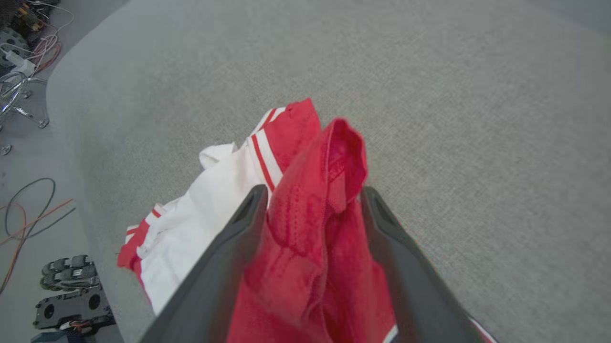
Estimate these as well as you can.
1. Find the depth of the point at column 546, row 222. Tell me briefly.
Looking through the camera, the point at column 546, row 222 is about 131 mm away.
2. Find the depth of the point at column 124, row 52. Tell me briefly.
Looking through the camera, the point at column 124, row 52 is about 311 mm away.
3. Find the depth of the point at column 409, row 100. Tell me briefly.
Looking through the camera, the point at column 409, row 100 is about 180 mm away.
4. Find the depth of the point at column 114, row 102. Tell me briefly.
Looking through the camera, the point at column 114, row 102 is about 277 mm away.
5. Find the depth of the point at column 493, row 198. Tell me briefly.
Looking through the camera, the point at column 493, row 198 is about 142 mm away.
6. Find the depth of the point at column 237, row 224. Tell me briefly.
Looking through the camera, the point at column 237, row 224 is about 84 mm away.
